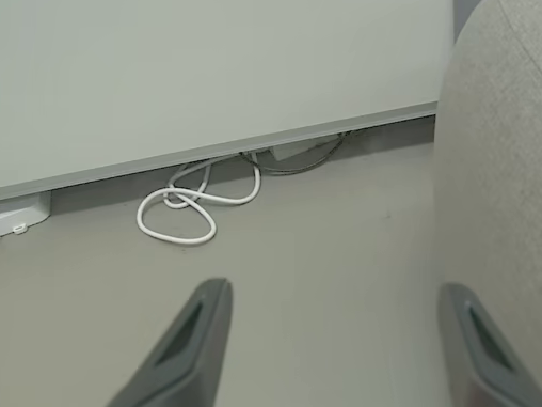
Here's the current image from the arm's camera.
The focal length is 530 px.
**Question:** Let me know the depth of pixel (378, 323). Report lengths in centimeters. Number only.
**Answer:** 56

**Question:** depth check: pixel (262, 22) vs pixel (493, 108), which is farther
**Answer:** pixel (262, 22)

**Question:** the camera and pixel (503, 233) more than 10 cm apart? (yes/no)
**Answer:** Yes

**Question:** Say which is more distant from the camera: pixel (89, 307) or pixel (498, 18).
**Answer:** pixel (89, 307)

**Question:** I'd like to know the distance between pixel (498, 18) and pixel (493, 108). Report lengths in centimeters. Number only.
**Answer:** 7

**Question:** Is it more than 140 cm from the camera to pixel (11, 311)? (yes/no)
**Answer:** No

